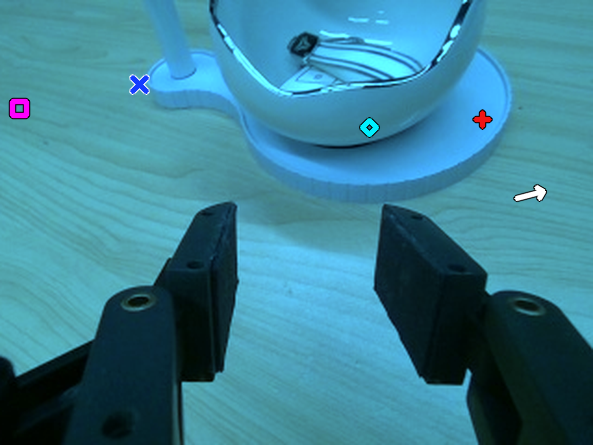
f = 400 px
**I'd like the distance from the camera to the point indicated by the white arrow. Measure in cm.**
approx. 21.6 centimeters

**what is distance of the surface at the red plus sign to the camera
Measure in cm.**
approx. 23.5 centimeters

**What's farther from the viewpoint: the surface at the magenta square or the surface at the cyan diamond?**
the surface at the magenta square

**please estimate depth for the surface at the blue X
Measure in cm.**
approx. 33.3 centimeters

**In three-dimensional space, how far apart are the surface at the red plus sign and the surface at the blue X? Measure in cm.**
approx. 26.4 centimeters

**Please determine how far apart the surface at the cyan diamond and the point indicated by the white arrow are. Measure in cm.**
approx. 10.2 centimeters

